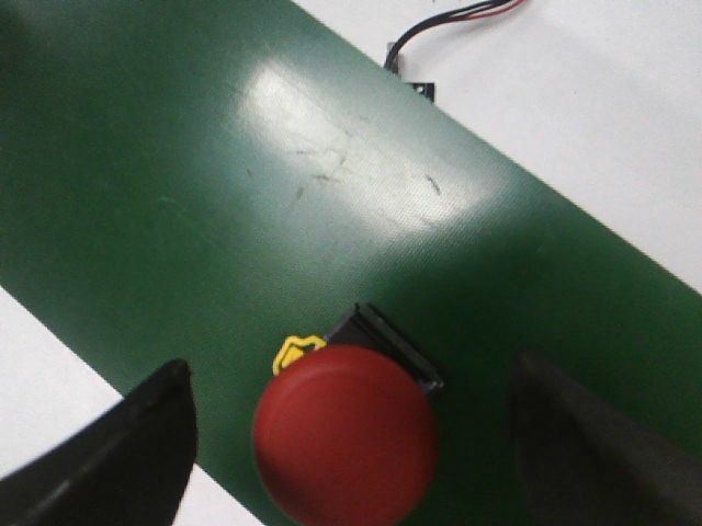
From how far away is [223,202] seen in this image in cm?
19.6

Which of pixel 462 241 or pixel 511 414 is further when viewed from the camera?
pixel 462 241

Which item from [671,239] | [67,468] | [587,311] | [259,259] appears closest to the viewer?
[67,468]

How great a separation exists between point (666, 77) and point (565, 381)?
0.197 meters

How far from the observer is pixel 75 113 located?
20.7 cm

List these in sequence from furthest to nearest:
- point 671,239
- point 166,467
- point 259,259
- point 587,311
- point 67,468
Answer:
1. point 671,239
2. point 259,259
3. point 587,311
4. point 166,467
5. point 67,468

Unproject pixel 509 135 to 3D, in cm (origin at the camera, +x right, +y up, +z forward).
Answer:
(7.2, 5.1, 24.2)

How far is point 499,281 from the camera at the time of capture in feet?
0.580

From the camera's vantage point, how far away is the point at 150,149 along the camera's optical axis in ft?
0.660

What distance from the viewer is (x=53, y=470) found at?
0.074m

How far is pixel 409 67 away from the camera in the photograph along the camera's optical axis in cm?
24.9

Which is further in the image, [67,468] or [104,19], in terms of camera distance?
[104,19]

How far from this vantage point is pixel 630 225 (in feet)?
0.767

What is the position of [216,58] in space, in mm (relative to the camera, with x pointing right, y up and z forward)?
(-48, 70, 197)

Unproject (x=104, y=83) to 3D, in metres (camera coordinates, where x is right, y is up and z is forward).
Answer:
(-0.091, 0.063, 0.205)

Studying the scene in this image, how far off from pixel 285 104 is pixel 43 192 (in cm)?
10.0

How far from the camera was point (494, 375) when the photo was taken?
0.176m

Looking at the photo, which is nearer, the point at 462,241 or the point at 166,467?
the point at 166,467

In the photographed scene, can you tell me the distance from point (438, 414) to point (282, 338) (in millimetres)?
59

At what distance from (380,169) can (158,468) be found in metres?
0.120

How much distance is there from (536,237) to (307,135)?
85 millimetres

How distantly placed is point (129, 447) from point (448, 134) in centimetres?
13.7

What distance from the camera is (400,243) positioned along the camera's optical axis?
0.601ft
